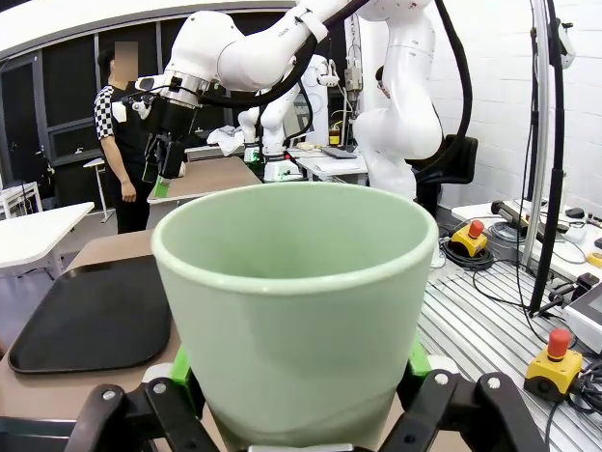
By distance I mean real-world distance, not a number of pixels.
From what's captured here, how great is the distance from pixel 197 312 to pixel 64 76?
5.025 metres

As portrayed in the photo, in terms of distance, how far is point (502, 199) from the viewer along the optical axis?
106.71 inches

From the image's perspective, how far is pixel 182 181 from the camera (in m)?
1.962

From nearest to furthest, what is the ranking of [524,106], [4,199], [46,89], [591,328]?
[591,328]
[524,106]
[4,199]
[46,89]

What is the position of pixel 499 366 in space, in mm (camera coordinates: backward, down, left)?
(-504, 242, -345)

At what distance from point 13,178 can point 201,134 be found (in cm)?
282.8

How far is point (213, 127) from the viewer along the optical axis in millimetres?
4349

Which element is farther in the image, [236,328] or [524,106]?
[524,106]

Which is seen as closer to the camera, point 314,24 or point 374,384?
point 374,384

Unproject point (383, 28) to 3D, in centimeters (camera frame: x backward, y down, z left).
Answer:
(-367.6, -238.2, -99.4)

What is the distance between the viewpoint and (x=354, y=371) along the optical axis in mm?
79

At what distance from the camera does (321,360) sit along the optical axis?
0.244ft

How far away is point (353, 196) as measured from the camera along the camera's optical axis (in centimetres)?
13.0

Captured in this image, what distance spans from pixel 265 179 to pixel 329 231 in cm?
176.5

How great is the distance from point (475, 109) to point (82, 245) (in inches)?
158.81

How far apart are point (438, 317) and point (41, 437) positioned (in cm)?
70.0

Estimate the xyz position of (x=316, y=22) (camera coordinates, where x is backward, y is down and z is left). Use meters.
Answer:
(-0.515, -0.339, -0.027)

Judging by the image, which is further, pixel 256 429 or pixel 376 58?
pixel 376 58

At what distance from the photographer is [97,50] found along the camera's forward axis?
3.561 m

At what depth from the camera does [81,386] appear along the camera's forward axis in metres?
0.328

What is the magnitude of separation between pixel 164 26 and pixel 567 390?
191.46 inches

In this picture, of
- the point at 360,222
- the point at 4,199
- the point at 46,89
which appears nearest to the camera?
the point at 360,222

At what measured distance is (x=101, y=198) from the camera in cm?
392.6
